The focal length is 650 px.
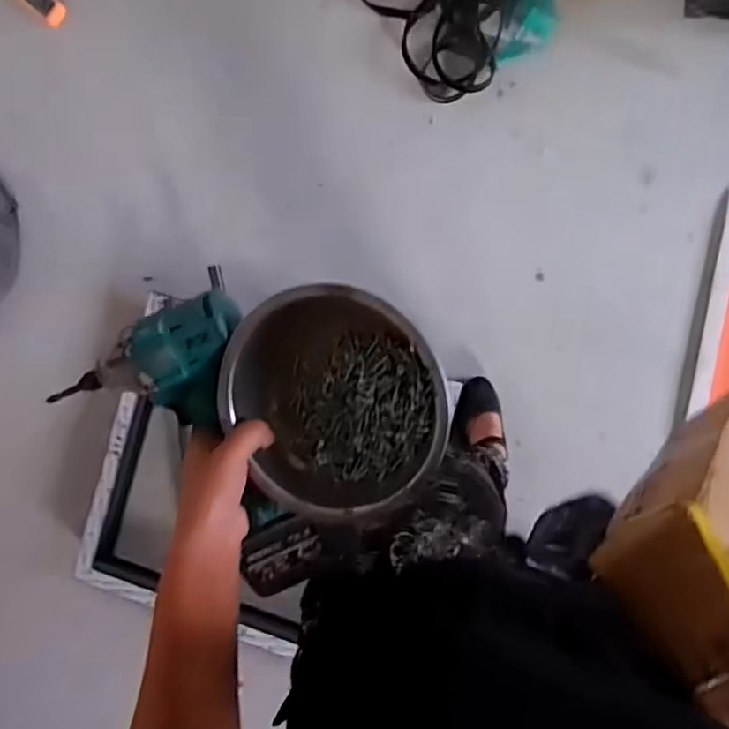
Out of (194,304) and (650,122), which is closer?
(194,304)

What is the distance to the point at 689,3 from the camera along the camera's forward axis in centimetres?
130.7

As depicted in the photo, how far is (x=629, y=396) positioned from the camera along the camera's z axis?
1397 mm

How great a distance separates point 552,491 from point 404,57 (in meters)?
1.01

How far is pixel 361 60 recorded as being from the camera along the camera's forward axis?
4.690 feet

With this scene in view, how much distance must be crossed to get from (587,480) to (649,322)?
367 mm

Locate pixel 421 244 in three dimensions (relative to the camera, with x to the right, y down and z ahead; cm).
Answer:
(13.0, -27.2, 146.8)

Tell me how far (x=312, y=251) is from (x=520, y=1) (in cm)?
70.4

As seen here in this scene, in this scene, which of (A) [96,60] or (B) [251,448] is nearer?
(B) [251,448]

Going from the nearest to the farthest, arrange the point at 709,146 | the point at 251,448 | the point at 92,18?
the point at 251,448 → the point at 709,146 → the point at 92,18

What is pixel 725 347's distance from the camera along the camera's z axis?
53.85 inches

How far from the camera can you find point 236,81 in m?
1.47

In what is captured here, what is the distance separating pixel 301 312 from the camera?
0.54 metres

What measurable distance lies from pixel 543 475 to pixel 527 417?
0.434ft

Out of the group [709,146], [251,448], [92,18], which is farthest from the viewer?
[92,18]

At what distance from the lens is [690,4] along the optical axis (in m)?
1.30

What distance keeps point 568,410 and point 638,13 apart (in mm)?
849

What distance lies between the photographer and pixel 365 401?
0.52m

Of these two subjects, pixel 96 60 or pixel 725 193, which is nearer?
pixel 725 193

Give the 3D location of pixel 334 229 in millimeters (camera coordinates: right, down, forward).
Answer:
(-69, -308, 1469)

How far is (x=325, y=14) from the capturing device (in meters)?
1.43

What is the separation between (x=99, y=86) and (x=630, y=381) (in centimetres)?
140.7

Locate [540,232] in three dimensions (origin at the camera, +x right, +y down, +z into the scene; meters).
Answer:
(0.395, -0.296, 1.448)
